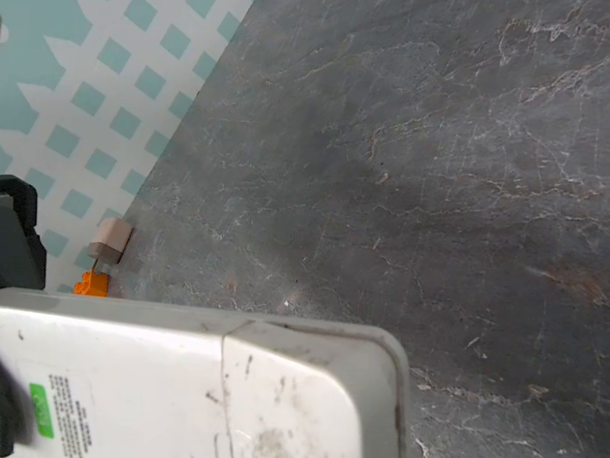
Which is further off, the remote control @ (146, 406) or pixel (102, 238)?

Looks like pixel (102, 238).

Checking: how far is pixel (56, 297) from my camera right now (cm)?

13.9 centimetres, roughly.

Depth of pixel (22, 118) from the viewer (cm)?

About 60.2 centimetres.

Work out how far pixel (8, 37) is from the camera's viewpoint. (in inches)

Depth: 22.6 inches.

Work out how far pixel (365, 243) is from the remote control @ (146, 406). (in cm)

Looks like 16.7 centimetres.

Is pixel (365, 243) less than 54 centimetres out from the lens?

Yes

